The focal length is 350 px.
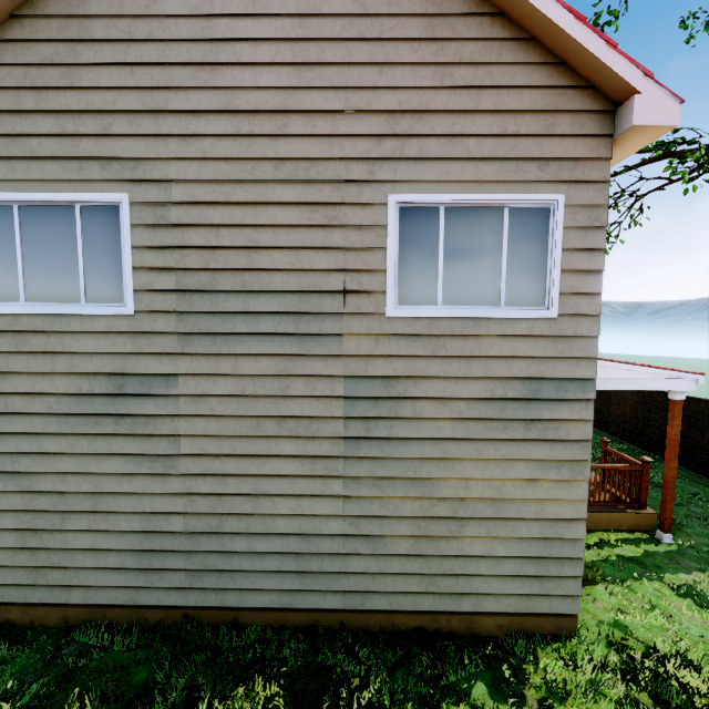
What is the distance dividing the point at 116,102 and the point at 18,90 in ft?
3.74

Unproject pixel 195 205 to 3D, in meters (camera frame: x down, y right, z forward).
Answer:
(-1.73, -1.84, 4.11)

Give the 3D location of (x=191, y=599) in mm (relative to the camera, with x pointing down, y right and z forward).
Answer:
(3145, -2094, 4543)

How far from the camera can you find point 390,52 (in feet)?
12.9

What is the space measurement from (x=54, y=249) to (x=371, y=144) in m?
3.94

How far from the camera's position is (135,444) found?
438cm

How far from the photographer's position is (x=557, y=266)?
13.4 feet

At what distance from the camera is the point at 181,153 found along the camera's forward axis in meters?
4.05

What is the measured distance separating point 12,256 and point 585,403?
7.09 m

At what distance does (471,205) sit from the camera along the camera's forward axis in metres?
4.09

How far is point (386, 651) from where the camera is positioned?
14.2 feet

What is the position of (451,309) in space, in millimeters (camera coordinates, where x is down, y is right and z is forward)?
(-528, 1142, 4176)

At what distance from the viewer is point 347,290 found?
4.17 m

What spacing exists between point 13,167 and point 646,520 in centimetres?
1139

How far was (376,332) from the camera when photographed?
420 centimetres

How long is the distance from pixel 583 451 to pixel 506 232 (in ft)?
9.14

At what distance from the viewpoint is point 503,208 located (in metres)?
4.11

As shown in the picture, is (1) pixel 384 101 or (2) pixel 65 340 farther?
(2) pixel 65 340

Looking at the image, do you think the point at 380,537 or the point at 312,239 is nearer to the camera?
the point at 312,239

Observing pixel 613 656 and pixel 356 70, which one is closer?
pixel 356 70

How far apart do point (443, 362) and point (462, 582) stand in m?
2.80
